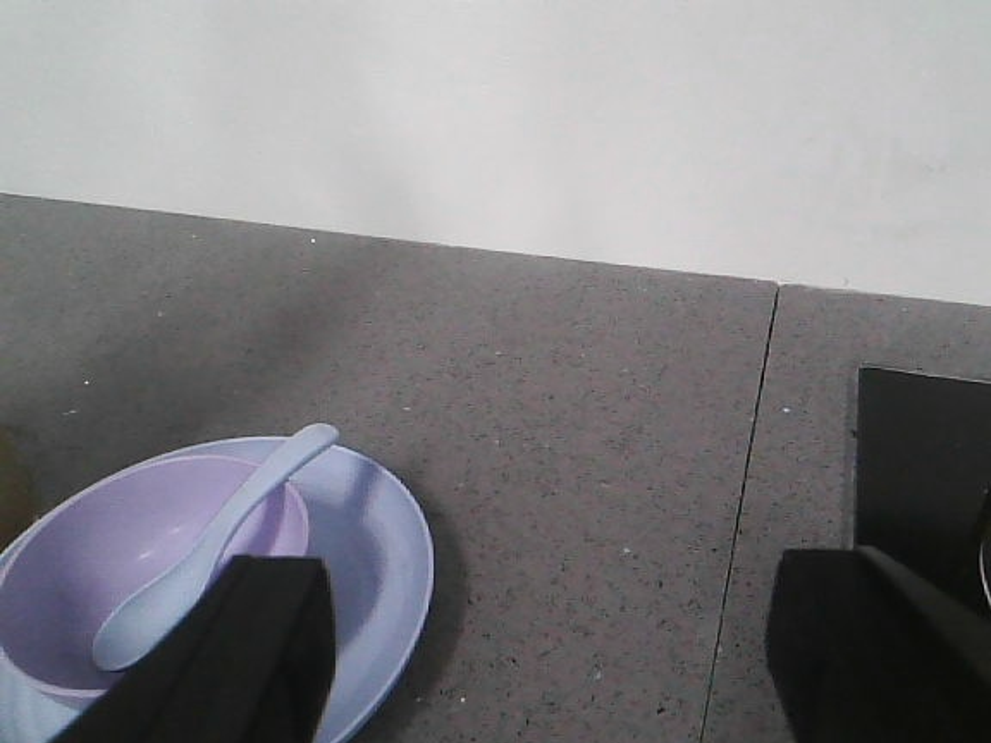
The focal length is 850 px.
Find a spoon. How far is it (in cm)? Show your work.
Position in the image: (147, 614)
Edges: (96, 665), (333, 428)
Size in pixels = sqrt((333 - 96)^2 + (665 - 428)^2) = 335 px
Physical size: about 15.5 cm
Depth = focal length * physical size / size in pixels = 850 * 15.5 / 335 = 39.3 cm
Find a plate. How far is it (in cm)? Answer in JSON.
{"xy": [369, 528], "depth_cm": 45.6}
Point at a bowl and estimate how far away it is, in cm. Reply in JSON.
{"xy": [135, 523], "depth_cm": 43.7}
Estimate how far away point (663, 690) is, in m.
0.389
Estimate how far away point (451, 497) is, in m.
0.490
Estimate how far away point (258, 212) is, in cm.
77.6
